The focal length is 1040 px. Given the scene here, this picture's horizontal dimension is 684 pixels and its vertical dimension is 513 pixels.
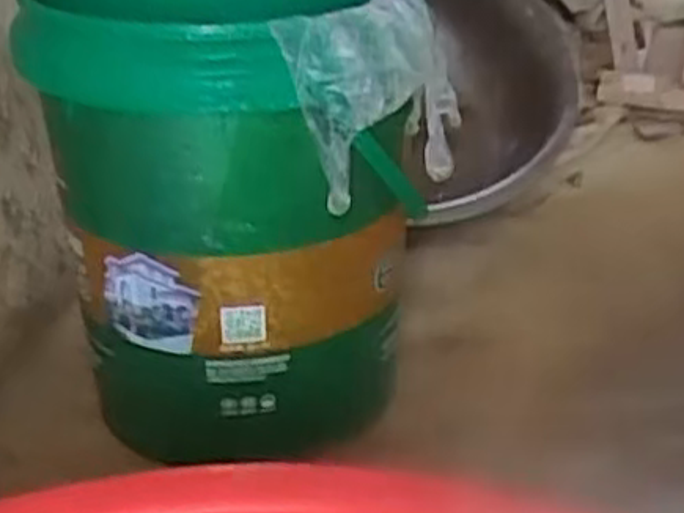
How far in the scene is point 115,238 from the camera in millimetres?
774

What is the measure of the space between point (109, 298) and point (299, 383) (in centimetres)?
15.5

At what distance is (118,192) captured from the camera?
0.736 m

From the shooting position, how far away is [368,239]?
0.774m

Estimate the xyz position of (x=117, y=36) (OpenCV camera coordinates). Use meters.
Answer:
(-0.137, -0.134, 0.637)

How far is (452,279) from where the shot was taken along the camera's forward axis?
1.110 m

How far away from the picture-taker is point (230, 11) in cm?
90.5

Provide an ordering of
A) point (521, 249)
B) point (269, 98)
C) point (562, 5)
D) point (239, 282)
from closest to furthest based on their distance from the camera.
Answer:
point (269, 98)
point (239, 282)
point (521, 249)
point (562, 5)

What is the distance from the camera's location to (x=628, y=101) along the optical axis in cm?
158.7

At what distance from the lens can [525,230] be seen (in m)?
1.231

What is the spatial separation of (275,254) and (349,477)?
0.676 feet

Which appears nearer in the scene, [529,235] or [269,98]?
[269,98]

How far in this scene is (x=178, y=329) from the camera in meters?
0.757

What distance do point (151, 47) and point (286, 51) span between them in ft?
0.271

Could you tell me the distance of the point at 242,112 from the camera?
2.145ft

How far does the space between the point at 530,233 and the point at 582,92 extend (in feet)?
1.544

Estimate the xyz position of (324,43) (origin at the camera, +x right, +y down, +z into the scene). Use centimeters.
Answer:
(-1.1, -13.1, 63.9)

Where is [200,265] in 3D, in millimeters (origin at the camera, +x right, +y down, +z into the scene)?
(-98, 6, 727)

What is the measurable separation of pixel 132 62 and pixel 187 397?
0.272 m

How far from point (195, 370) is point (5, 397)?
21.6 centimetres

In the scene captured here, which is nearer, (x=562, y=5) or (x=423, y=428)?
(x=423, y=428)

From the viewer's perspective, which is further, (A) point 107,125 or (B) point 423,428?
(B) point 423,428

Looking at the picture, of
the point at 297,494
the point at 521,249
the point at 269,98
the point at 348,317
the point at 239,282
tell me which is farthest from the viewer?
the point at 521,249
